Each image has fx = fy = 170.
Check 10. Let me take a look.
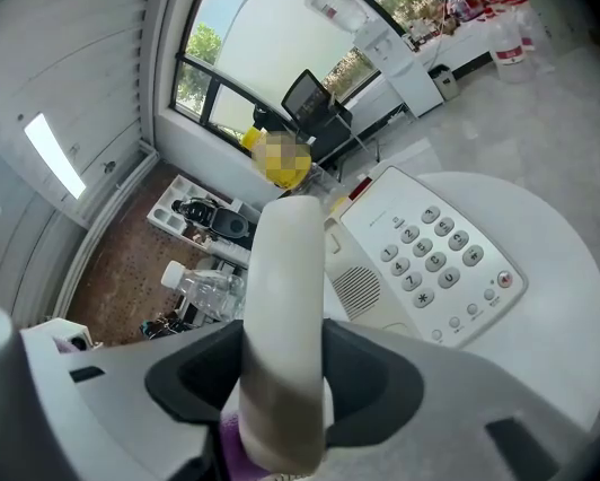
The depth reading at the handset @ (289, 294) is 3 inches.
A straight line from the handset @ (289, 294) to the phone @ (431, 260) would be 5 inches long.
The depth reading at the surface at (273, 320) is 3 inches.
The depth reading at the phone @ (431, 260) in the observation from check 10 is 5 inches.
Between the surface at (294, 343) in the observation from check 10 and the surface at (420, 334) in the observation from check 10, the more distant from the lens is the surface at (420, 334) in the observation from check 10.
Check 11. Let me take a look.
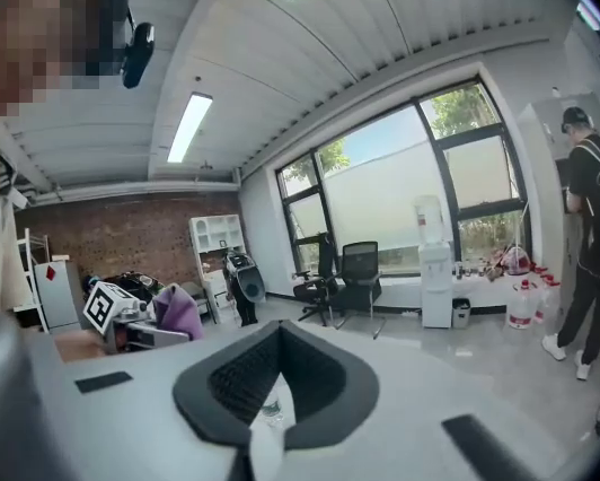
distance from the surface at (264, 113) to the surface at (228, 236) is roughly 94 inches
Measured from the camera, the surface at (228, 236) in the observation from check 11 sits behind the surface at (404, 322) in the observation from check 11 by 62 inches.
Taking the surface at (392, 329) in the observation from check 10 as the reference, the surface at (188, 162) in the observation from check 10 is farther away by 100 inches.
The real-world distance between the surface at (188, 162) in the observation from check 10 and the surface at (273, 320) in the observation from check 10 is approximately 147 inches.
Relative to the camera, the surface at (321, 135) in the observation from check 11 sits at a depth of 92 inches.
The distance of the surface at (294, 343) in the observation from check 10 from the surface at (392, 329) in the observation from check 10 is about 5 inches.
